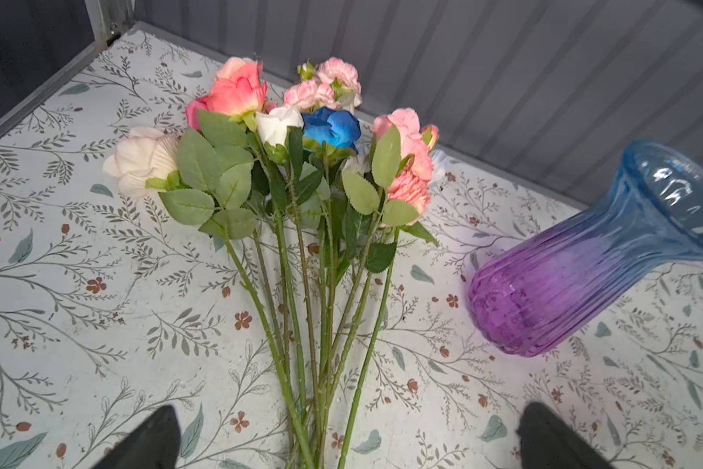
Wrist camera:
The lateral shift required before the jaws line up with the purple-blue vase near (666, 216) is 21.1 cm to the right.
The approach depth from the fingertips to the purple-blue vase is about 14.6 cm.
